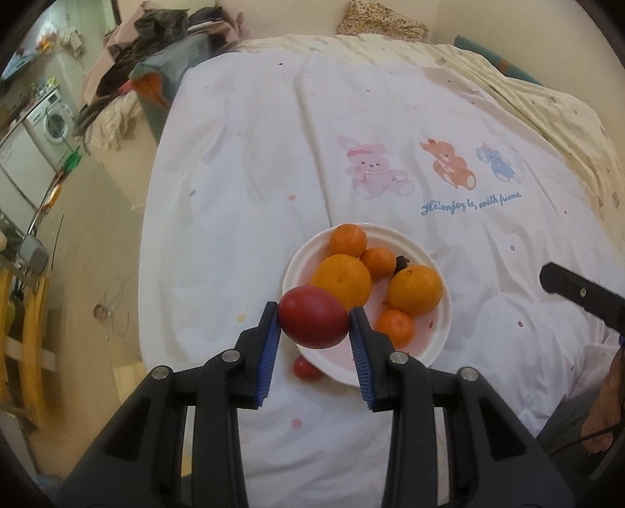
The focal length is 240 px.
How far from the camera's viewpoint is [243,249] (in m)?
0.279

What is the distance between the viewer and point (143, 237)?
0.289 m

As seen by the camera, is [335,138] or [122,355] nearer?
[335,138]

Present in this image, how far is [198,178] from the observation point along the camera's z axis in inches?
11.96

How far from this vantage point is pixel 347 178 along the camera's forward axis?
36.0cm

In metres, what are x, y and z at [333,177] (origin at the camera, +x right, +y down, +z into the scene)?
(0.030, -0.113, 0.357)

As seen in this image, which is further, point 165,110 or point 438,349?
point 165,110

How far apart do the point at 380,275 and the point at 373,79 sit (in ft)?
2.030

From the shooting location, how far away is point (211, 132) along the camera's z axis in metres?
0.352

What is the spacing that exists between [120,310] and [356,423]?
3.215 feet

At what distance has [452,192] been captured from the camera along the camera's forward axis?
35.5cm

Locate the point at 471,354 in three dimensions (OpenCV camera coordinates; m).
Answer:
(0.193, 0.127, 0.229)

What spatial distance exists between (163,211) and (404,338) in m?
0.345

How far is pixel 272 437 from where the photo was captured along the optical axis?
0.590 feet

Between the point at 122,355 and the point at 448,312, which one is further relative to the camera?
the point at 122,355

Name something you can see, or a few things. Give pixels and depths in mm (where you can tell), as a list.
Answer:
- cherry tomato (306, 368): 211 mm
- small dark fruit (401, 263): 280 mm
- red tomato (313, 321): 105 mm
- bedspread (242, 219): 302 mm
- floor (98, 250)
- white plate (440, 348): 220 mm

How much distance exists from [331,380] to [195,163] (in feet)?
1.126

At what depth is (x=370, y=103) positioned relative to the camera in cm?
48.3
